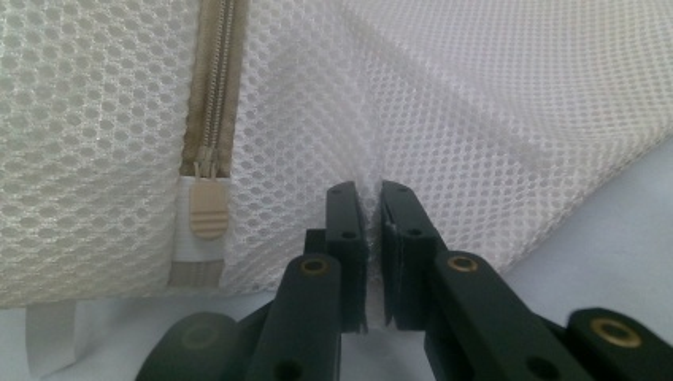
Q1. the depth at pixel (570,302)? [inches]
A1. About 5.0 in.

Q2. Which is farther from the spot the photo was taken from, pixel (165,354) or pixel (551,251)?
A2. Pixel (551,251).

Q3. How far is pixel (469,232) from me, looking through this camera? [inches]
A3. About 5.2 in.

Q4. Please determine how far apart pixel (469,232) and pixel (570,302) are. [inches]
A4. About 1.8 in.

Q5. Where along the depth axis is pixel (542,277), counting from the camera? [inches]
A5. About 4.8 in.

Q6. Next, the distance between pixel (542,277) and pixel (165,354). [inches]
A6. About 4.8 in.

